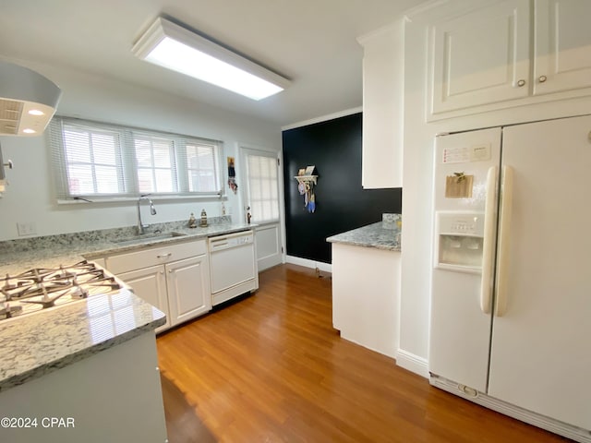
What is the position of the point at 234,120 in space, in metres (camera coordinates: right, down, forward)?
(-0.90, -1.47, 3.57)

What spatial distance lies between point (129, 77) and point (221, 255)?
2.00 metres

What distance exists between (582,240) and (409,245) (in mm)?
793

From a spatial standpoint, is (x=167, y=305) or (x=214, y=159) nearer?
(x=167, y=305)

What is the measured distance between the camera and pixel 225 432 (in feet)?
4.51

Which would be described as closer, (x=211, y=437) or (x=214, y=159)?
(x=211, y=437)

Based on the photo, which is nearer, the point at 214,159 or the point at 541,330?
the point at 541,330

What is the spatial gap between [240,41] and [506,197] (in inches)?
80.3

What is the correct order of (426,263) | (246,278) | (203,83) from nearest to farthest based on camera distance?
(426,263) → (203,83) → (246,278)

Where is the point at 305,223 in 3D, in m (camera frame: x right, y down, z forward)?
(0.17, 0.04, 4.24)

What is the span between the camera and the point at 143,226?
106 inches

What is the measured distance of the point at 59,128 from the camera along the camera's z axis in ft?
7.09

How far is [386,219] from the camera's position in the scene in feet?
9.14

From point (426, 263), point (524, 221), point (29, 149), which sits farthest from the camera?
point (29, 149)

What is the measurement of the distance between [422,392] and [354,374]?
1.46ft

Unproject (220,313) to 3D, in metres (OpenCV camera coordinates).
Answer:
(-0.84, 1.02, 2.72)

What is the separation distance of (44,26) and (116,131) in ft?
3.12

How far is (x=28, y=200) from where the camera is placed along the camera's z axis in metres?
2.05

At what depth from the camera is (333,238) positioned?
7.04 ft

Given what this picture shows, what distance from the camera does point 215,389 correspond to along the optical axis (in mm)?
1666

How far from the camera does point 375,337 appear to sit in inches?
79.6

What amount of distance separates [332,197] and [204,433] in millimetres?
3084

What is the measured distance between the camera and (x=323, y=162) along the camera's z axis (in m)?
3.83
